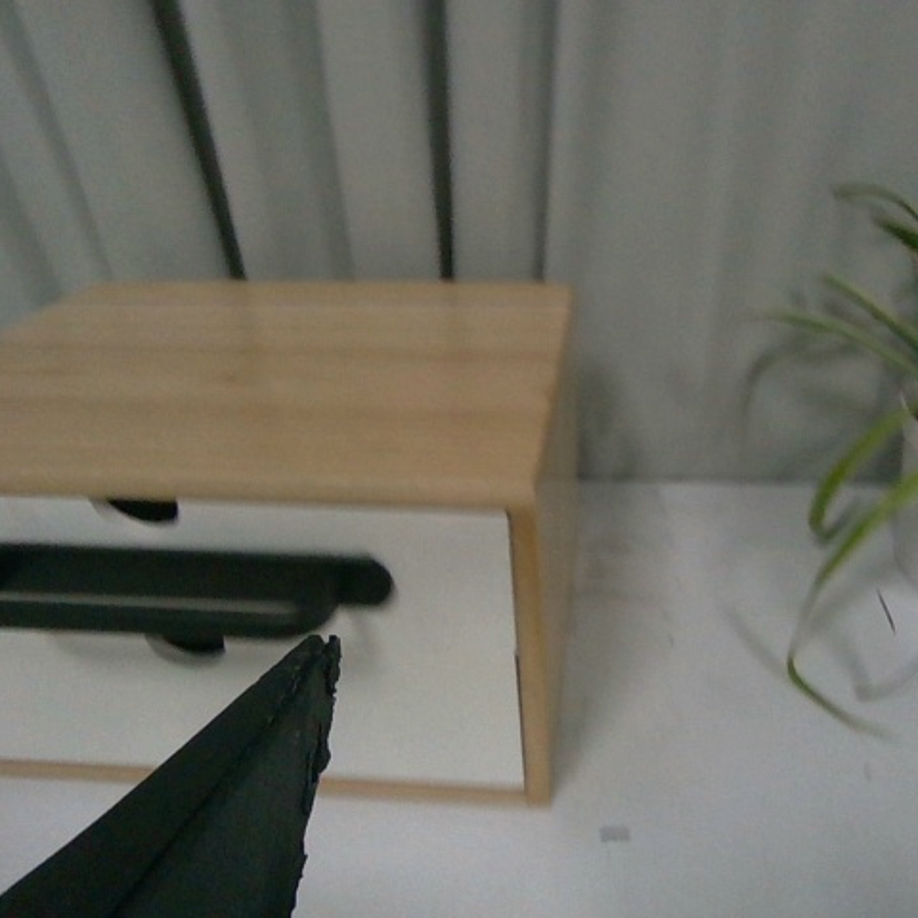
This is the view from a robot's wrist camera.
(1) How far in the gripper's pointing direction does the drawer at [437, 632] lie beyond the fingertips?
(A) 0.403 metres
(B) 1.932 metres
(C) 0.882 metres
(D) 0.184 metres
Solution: (D) 0.184 metres
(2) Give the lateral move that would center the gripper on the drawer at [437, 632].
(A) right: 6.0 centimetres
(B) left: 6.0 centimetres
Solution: (B) left: 6.0 centimetres
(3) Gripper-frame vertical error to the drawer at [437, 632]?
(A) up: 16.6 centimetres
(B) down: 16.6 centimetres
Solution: (B) down: 16.6 centimetres
